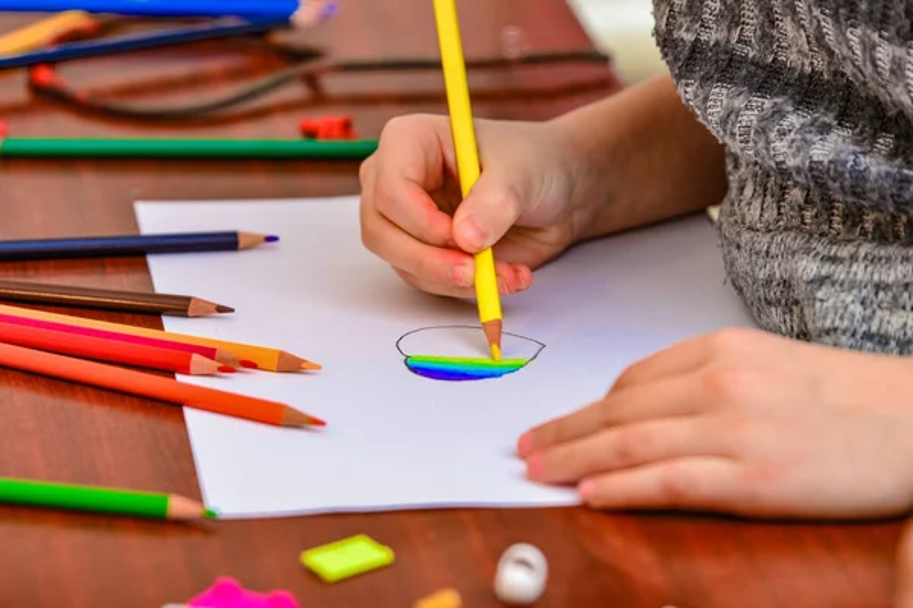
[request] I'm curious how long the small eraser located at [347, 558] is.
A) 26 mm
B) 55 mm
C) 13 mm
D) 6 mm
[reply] A) 26 mm
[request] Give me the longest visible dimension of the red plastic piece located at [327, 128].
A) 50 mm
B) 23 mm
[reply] B) 23 mm
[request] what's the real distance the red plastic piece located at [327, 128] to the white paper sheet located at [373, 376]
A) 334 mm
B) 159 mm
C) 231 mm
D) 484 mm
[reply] C) 231 mm
